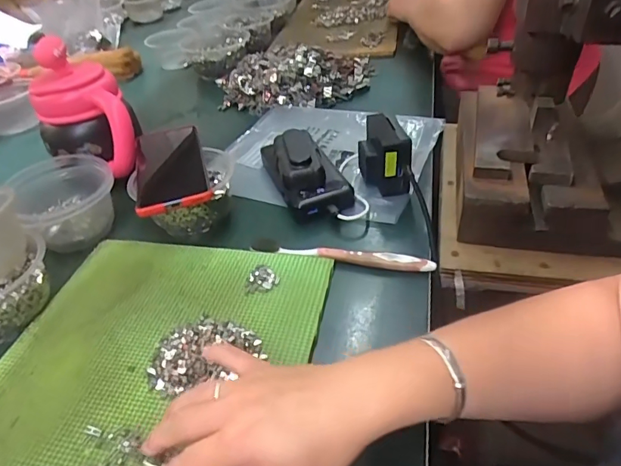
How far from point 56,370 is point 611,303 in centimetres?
42.6

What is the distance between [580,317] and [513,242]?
0.523ft

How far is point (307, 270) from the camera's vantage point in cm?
44.7

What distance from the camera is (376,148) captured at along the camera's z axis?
530 millimetres

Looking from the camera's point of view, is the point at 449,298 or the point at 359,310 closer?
the point at 359,310

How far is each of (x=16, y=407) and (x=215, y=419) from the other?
194mm

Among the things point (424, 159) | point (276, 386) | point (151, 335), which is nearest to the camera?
point (276, 386)

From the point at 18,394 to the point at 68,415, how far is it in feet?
0.185

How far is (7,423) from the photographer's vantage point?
352mm

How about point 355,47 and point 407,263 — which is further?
point 355,47

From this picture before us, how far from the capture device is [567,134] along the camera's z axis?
1.611ft

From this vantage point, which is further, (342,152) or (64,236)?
(342,152)

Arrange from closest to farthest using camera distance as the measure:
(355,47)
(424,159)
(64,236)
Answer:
1. (64,236)
2. (424,159)
3. (355,47)

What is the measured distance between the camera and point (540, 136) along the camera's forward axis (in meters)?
0.476

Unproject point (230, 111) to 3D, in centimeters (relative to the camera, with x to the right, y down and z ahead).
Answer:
(-13.7, -20.9, 79.4)

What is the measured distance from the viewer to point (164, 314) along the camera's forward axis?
42.0 centimetres

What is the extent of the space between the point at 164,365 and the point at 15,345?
152mm

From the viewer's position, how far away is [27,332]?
420 millimetres

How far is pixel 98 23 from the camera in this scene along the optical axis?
115.1 centimetres

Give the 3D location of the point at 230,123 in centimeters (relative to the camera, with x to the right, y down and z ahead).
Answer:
(-13.6, -18.6, 78.6)

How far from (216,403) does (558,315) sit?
236 millimetres

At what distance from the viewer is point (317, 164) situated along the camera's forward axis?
531 mm

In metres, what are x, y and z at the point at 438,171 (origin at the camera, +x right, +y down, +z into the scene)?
(0.162, -0.077, 0.585)
